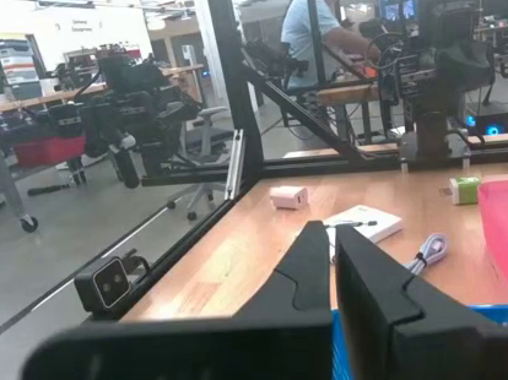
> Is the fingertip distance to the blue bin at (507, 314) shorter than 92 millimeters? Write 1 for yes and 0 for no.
0
